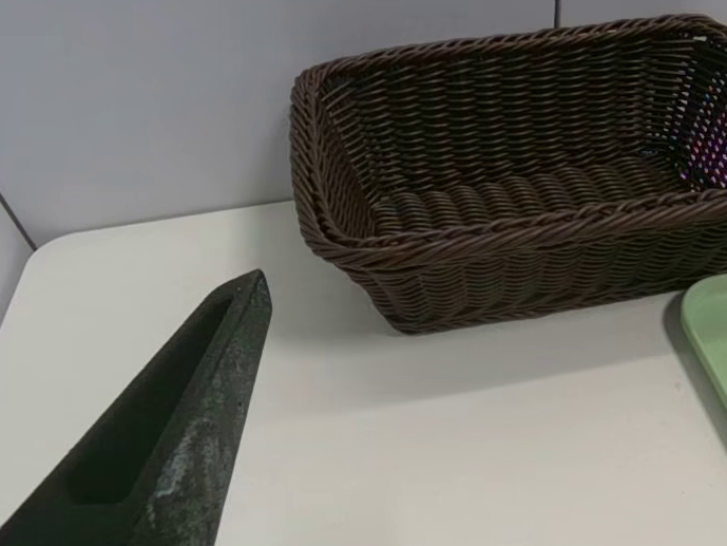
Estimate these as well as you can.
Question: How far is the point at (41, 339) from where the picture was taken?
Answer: About 47.4 cm

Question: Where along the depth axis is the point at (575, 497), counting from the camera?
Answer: About 32.1 cm

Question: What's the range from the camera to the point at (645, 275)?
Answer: About 38.9 cm

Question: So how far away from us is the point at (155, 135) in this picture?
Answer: About 50.4 cm

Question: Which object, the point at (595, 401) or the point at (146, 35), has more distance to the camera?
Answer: The point at (146, 35)

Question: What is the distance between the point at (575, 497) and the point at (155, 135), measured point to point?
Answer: About 36.9 cm

